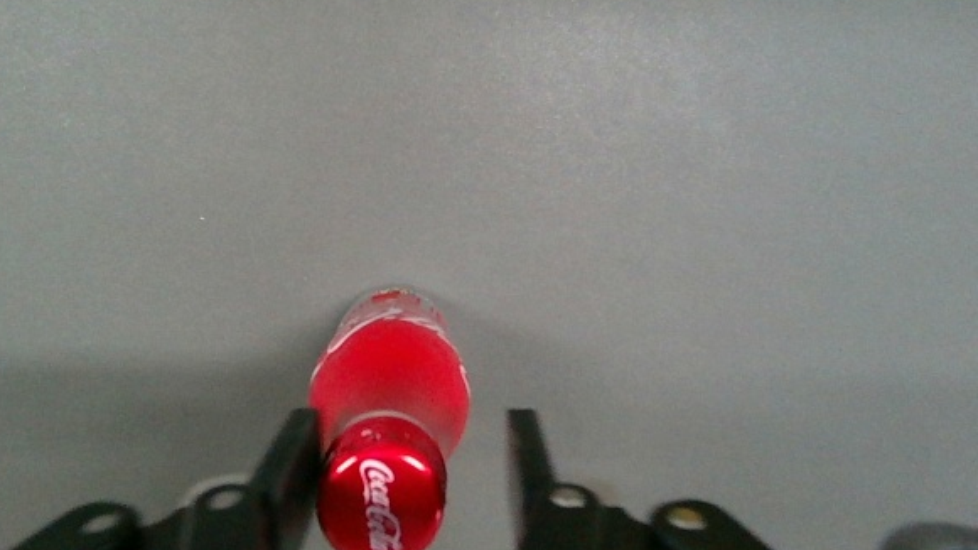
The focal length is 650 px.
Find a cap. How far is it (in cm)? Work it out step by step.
Pixel: (383, 478)
Edge pixels: (319, 490), (444, 490)
Apparent size = 444 - 319 = 125 px
True size ~ 2.5 cm
Distance from the camera = focal length * true size / apparent size = 650 * 2.5 / 125 = 13.0 cm
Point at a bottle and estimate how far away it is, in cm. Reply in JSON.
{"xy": [388, 382], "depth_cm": 16.9}
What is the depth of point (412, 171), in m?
0.313
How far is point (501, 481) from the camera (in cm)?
31.7
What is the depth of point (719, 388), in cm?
32.4
